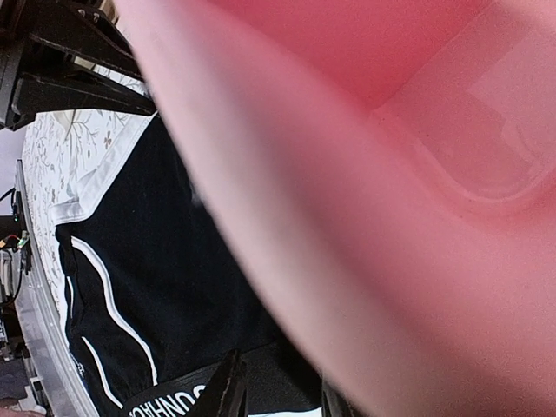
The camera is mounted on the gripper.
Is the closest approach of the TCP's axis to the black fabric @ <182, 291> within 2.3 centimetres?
No

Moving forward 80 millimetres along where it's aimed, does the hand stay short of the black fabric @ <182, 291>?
No

